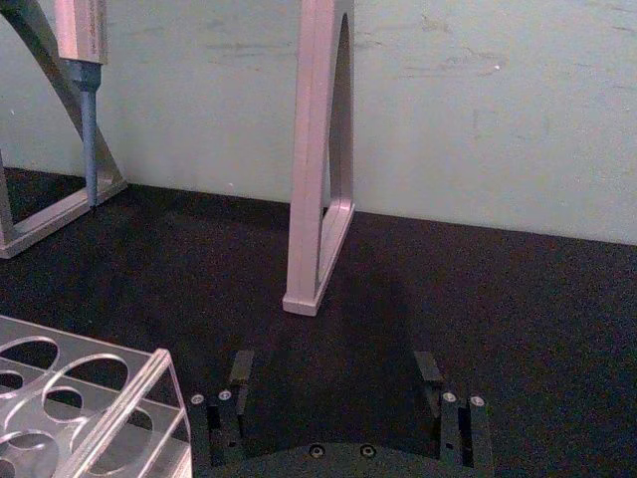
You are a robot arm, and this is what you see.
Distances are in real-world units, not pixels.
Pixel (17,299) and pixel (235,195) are 0.24 metres apart.
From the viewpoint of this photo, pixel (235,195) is 0.47 metres away.
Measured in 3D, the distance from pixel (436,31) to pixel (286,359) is 0.29 metres.
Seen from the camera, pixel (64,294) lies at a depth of 0.30 metres.
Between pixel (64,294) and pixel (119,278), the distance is 0.04 metres.
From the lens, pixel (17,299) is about 0.30 metres away.
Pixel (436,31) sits 0.33 metres from the camera.
